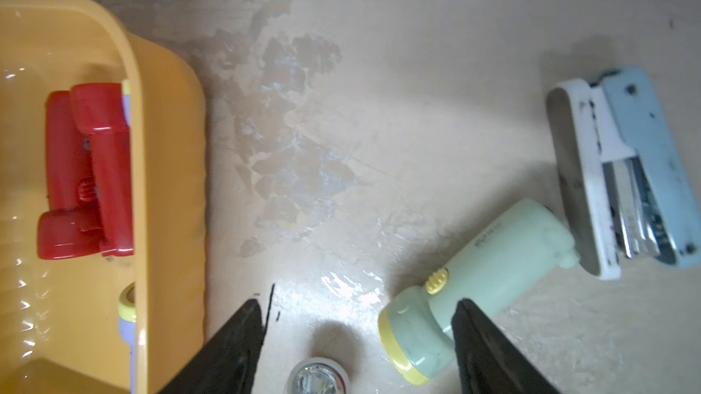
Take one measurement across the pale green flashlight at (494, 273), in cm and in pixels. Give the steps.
Actual span ≈ 12.1 cm
Endpoints: (389, 358), (560, 221)
Span in pixels = sqrt((560 - 389)^2 + (358 - 221)^2) = 219 px
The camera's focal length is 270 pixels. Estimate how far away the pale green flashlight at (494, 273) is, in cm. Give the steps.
Distance = focal length * actual span / span in pixels = 270 * 12.1 / 219 = 14.9 cm
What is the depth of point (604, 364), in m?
0.175
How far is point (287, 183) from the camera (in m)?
0.213
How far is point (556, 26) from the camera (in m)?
0.166
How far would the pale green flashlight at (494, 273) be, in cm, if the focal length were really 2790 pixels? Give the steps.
Distance = focal length * actual span / span in pixels = 2790 * 12.1 / 219 = 154.2 cm
